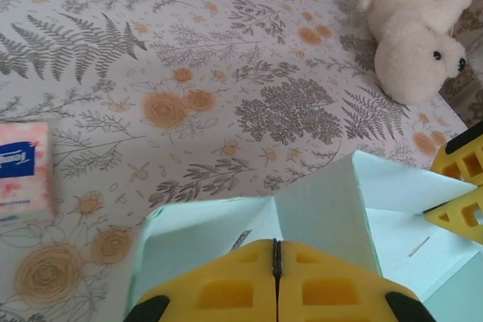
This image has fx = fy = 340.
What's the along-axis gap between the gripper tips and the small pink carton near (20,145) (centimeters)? About 14.6 centimeters.
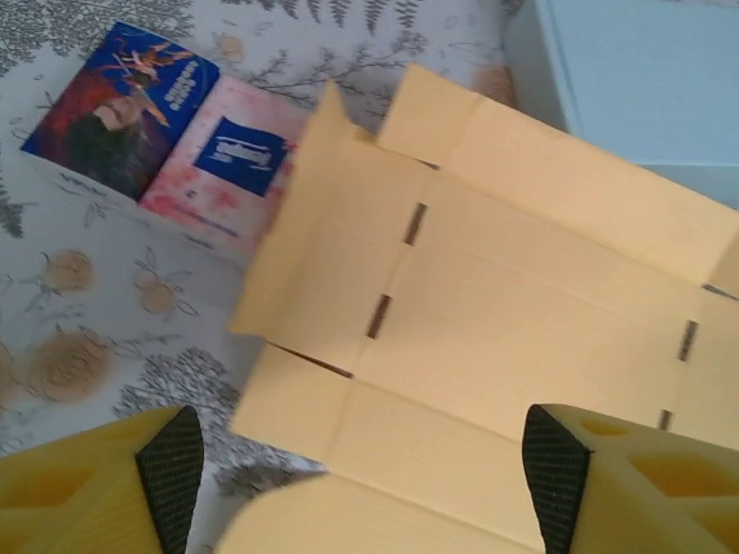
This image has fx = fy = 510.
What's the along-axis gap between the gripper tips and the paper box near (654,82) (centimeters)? About 19.6 centimeters.
